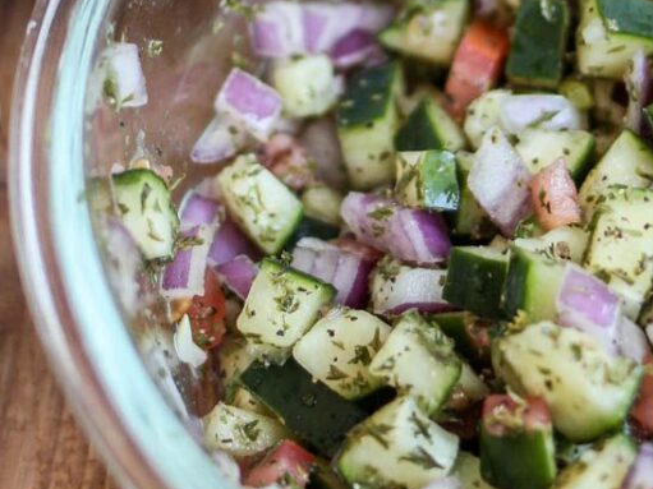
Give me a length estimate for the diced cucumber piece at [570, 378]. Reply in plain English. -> Looks like 24 millimeters.
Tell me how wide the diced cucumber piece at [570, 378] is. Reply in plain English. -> Something like 15 millimeters.
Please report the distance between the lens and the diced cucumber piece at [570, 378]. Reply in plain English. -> 419 millimeters or so.
